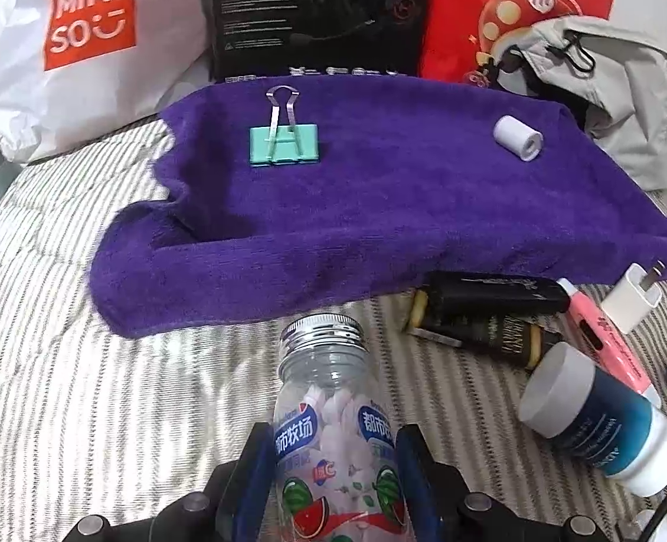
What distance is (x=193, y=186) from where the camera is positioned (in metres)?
0.162

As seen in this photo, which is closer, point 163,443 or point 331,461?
point 331,461

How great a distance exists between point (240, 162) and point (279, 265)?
0.412 ft

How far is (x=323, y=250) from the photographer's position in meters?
0.132

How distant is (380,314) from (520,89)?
1.149 ft

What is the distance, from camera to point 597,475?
0.338 ft

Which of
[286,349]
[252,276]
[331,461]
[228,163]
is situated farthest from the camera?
[228,163]

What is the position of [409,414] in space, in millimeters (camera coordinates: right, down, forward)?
(28, 52, 124)

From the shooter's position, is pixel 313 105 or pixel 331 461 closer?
pixel 331 461

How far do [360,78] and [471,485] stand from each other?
29.0 cm

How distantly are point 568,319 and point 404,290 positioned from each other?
0.090m

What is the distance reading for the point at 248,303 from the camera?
0.458 feet

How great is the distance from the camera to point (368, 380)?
0.101 metres

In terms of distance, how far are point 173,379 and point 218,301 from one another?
37 millimetres

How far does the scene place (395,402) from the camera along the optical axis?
0.418 ft

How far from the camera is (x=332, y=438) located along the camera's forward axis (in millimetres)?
83

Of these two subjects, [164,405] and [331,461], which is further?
[164,405]

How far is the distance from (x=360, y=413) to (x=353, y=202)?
13.4cm

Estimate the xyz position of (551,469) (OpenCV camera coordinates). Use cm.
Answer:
(8.7, 7.3, 10.7)

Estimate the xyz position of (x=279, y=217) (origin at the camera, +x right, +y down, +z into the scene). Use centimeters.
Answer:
(-2.8, -2.9, 19.1)

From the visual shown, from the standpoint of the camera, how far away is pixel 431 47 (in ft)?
1.042

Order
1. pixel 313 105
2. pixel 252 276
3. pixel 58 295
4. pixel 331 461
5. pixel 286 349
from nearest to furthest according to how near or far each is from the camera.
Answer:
pixel 331 461
pixel 286 349
pixel 252 276
pixel 58 295
pixel 313 105

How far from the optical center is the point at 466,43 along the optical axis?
301 mm
